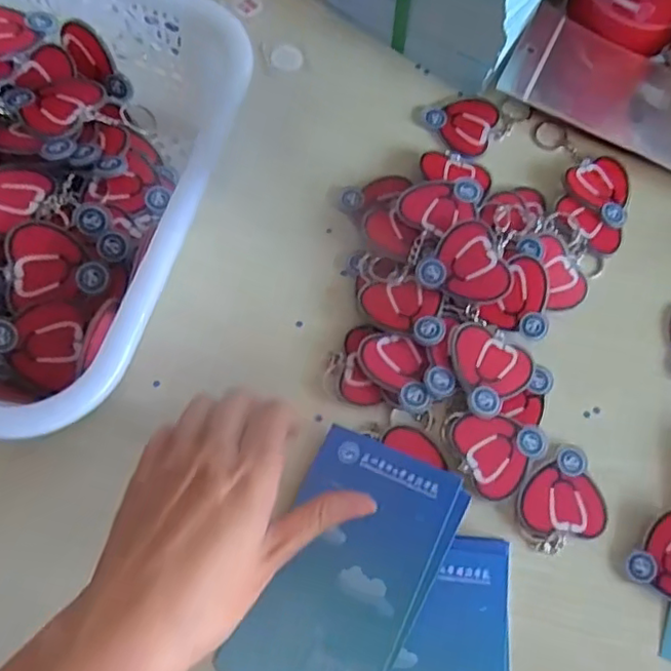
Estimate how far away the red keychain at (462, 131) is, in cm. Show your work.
Edge pixels: (423, 116), (500, 116)
Real size ≈ 5.5 cm
Size in the image = 500 − 423 = 77 px
Focal length ≈ 630 px
Distance from the camera = focal length × real size / size in the image = 630 × 5.5 / 77 = 45.0 cm
